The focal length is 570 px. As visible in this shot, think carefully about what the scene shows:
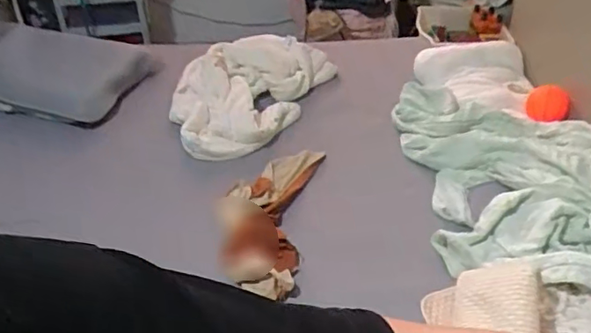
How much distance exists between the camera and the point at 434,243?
4.242ft

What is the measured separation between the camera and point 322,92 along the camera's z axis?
1.782 meters

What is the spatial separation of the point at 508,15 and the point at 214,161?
4.054ft

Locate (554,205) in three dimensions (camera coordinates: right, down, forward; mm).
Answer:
(543, 82, 1193)

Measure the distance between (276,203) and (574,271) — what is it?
680 millimetres

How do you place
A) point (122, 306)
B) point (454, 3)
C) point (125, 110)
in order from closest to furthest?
point (122, 306) < point (125, 110) < point (454, 3)

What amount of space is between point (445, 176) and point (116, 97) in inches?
41.41

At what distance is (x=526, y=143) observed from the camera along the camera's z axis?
1.397 meters

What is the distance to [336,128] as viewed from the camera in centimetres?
171.0

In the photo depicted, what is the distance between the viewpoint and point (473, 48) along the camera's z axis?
6.205 ft

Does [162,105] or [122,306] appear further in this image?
[162,105]

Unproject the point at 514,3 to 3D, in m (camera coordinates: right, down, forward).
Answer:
(0.779, -0.582, 2.030)

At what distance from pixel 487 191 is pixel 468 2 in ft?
3.376

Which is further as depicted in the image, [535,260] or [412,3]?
[412,3]

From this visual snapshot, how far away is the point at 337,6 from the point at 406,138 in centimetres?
123.9

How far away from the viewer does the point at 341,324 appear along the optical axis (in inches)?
12.77

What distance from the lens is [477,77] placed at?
177.5 centimetres

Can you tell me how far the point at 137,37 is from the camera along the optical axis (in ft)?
8.613

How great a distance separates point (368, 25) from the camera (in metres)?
2.635

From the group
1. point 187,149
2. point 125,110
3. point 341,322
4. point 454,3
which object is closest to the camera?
point 341,322

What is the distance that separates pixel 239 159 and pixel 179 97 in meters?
0.345

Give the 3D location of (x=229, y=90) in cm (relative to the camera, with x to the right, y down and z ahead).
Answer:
(-19.4, -22.3, 166.7)

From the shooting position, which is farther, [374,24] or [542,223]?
[374,24]
